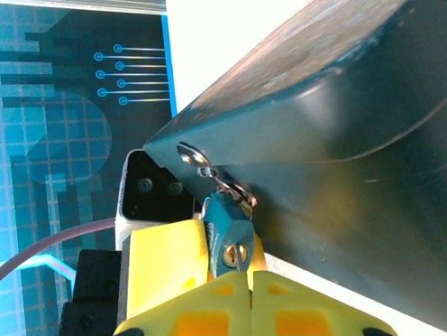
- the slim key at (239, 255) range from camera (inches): 4.5
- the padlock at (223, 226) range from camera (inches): 4.4
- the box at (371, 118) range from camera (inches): 2.2
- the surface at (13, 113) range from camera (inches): 26.1
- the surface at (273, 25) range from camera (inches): 13.0
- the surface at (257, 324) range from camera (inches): 2.6
